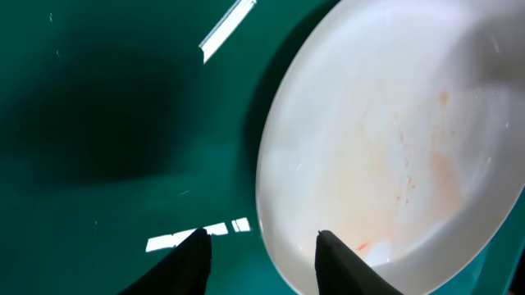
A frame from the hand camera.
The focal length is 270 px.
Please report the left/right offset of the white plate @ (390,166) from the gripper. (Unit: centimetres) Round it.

From here, 7 centimetres right.

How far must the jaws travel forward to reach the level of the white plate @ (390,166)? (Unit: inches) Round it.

I'd say 2 inches.

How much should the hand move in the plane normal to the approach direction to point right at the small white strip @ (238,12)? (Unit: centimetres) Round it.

Move 1 centimetre left and 7 centimetres up.

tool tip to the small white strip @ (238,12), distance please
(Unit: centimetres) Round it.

approx 9 centimetres

